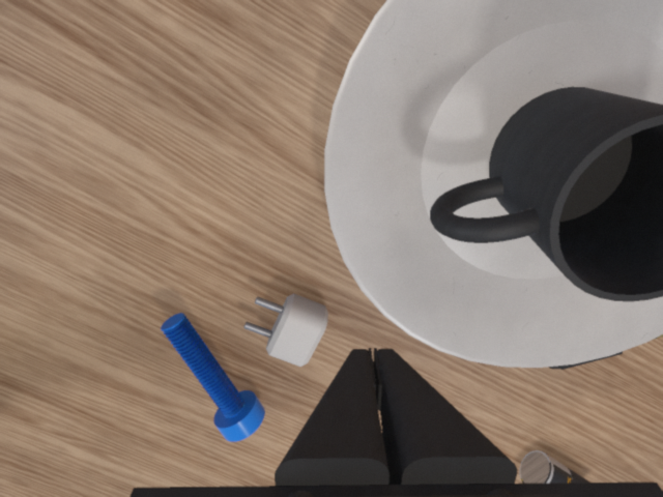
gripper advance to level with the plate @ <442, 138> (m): 0.123
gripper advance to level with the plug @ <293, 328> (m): 0.103
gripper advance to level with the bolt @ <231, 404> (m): 0.107
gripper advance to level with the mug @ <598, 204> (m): 0.114
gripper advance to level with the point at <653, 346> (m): 0.118
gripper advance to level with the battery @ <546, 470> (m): 0.099
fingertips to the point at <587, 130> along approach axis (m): 0.058
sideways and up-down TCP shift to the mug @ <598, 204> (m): 0.125 to the right, 0.002 up
